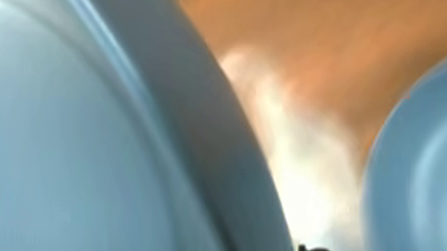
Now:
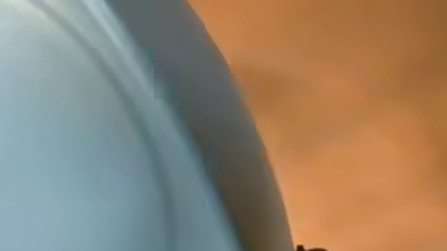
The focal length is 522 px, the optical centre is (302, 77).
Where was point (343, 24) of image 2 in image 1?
out of view
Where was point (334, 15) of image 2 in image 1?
out of view
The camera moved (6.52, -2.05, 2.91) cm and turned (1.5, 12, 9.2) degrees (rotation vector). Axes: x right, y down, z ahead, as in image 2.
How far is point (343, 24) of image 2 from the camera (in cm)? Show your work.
Same point in image 1: out of view, so can't triangulate
Depth: about 35.5 cm
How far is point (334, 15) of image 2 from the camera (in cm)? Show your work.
Same point in image 1: out of view, so can't triangulate
Depth: about 36.0 cm
